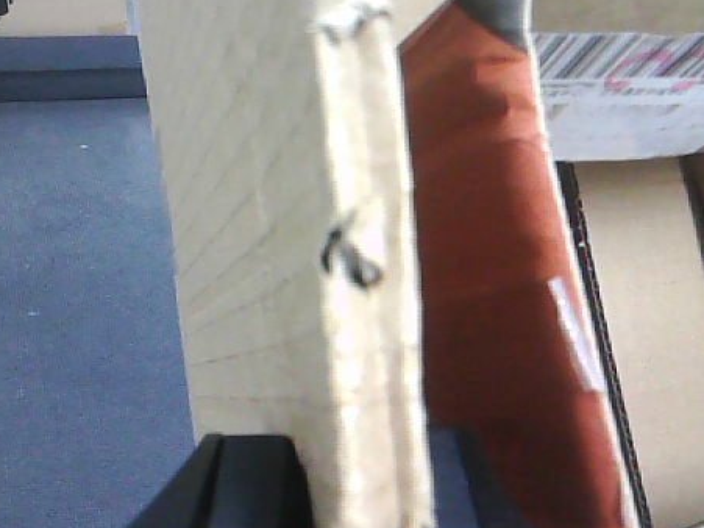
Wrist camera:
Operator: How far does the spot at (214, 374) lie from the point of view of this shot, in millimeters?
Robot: 157
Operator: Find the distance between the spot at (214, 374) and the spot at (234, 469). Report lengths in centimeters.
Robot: 6.6
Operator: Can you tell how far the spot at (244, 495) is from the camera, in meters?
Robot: 0.087
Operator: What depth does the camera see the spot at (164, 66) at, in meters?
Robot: 0.179
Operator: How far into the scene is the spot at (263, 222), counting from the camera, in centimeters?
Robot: 10.7
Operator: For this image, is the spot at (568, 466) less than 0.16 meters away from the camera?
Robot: Yes.
